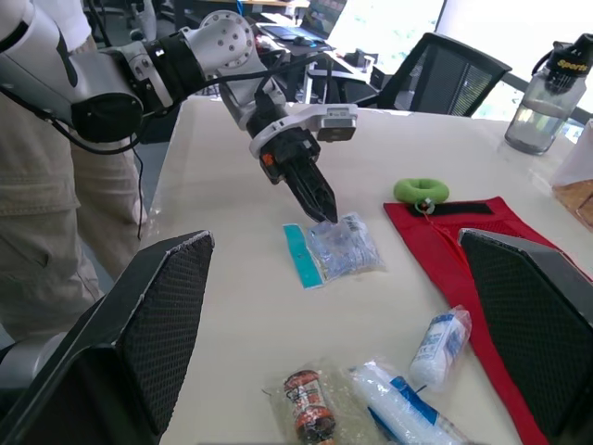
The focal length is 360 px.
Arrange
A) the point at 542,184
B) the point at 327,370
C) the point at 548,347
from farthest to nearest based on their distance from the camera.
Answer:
the point at 542,184 > the point at 327,370 > the point at 548,347

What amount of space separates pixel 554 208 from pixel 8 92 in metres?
0.668

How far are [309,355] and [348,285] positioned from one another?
92 mm

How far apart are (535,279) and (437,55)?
143.6cm

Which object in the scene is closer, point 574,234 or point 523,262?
point 523,262

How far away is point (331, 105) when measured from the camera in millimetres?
390

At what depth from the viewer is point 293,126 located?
380 millimetres

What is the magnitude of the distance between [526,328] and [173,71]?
0.388 meters

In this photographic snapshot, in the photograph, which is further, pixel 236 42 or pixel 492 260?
pixel 236 42

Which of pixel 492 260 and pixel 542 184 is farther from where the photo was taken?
pixel 542 184

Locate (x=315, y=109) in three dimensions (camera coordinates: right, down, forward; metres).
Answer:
(0.018, -0.121, 0.386)

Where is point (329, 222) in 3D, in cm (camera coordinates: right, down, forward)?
(3.5, -0.1, 40.5)

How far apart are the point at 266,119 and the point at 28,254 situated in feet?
1.501

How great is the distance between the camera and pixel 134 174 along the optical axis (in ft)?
2.742

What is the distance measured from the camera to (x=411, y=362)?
0.977 feet

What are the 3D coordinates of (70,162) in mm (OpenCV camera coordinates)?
(-360, -95, 566)

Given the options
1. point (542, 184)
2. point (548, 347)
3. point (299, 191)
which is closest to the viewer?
point (548, 347)

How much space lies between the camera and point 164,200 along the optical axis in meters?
0.425

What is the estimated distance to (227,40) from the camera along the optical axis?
0.375 meters

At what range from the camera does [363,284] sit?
1.189 feet

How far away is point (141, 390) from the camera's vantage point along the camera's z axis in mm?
61

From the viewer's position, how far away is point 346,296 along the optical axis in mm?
348

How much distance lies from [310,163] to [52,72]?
24.5cm
